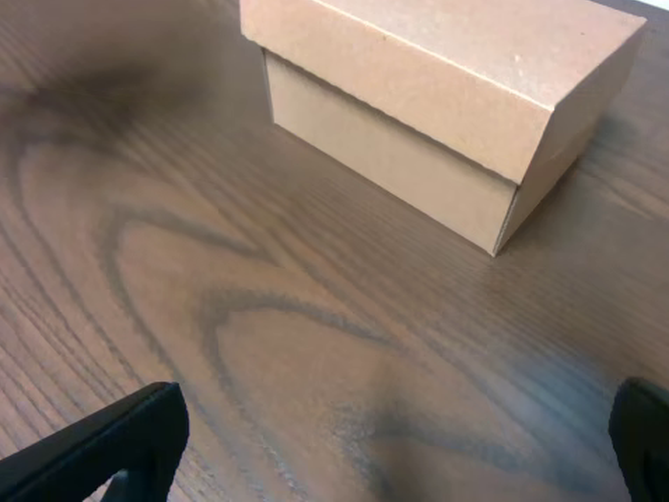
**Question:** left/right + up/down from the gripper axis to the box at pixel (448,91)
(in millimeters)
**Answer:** Go 25 millimeters to the right and 50 millimeters up.

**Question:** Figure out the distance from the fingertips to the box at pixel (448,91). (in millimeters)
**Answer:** Estimated at 162 millimeters.

